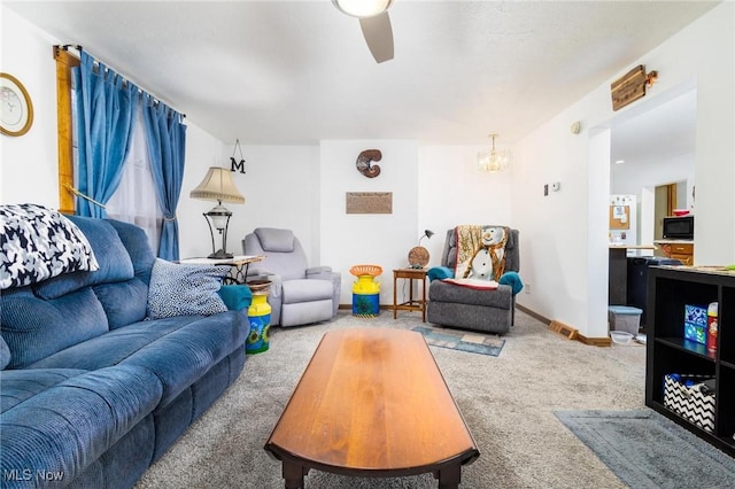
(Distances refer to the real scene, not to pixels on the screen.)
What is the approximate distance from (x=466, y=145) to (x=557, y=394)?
3.39 m

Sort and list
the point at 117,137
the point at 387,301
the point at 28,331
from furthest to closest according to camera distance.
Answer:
1. the point at 387,301
2. the point at 117,137
3. the point at 28,331

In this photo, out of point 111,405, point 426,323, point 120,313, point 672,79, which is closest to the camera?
point 111,405

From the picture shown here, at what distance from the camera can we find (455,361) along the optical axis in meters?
2.44

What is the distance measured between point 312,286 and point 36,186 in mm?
2160

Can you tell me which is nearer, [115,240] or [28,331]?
[28,331]

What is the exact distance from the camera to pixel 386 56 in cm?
172

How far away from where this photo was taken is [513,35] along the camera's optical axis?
1.98 metres

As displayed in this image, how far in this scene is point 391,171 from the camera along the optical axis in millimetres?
4219

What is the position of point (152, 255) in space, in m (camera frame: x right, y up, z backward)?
(-1.39, -0.07, -2.08)

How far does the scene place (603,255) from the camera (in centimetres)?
289

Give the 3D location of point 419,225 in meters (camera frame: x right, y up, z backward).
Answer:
(0.74, 0.27, -4.59)

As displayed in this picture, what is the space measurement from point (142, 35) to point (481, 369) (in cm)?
312

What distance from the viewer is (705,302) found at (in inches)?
72.0

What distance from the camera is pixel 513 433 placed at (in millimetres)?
1526

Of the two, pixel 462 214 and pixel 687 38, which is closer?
pixel 687 38

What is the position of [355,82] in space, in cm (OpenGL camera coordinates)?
(-10, 131, -262)

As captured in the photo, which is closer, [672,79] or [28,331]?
[28,331]

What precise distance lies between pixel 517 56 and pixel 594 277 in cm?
197

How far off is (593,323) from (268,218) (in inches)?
155

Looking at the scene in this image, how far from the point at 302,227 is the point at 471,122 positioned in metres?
2.55

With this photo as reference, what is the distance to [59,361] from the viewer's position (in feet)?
4.07

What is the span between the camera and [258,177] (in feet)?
14.9
